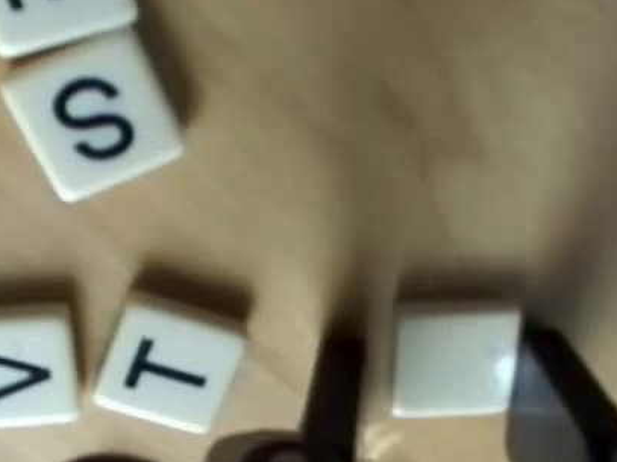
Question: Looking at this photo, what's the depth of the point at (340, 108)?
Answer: Approx. 14.9 centimeters

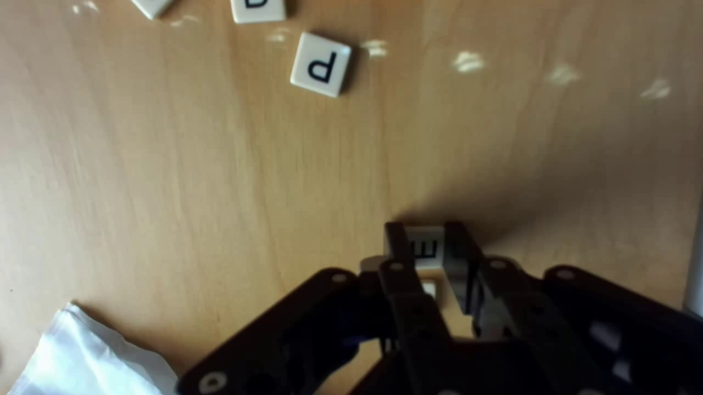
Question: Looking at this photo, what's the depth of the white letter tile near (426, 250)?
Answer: Approx. 16.8 centimeters

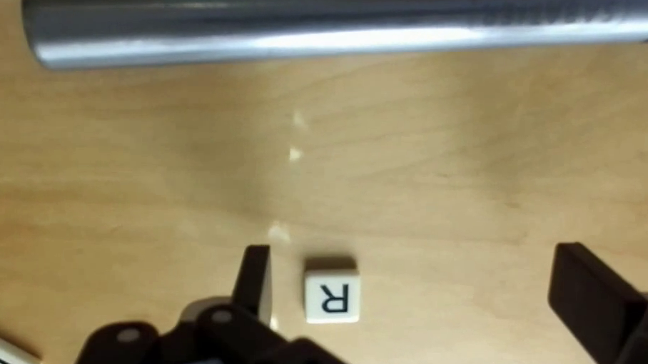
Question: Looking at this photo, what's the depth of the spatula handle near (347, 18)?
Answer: Approx. 13.0 centimeters

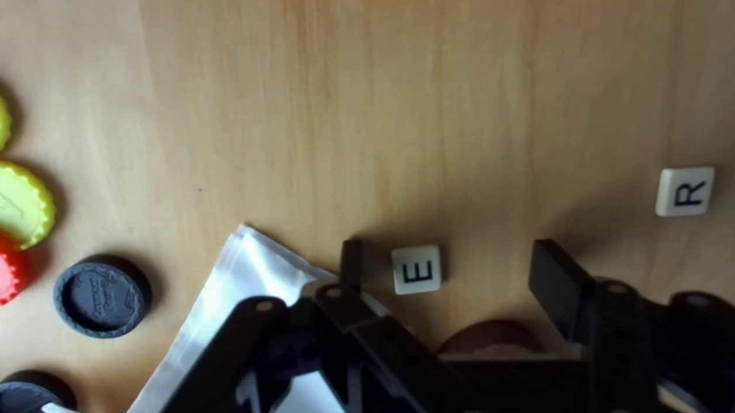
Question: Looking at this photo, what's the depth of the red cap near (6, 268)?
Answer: Approx. 15.1 centimeters

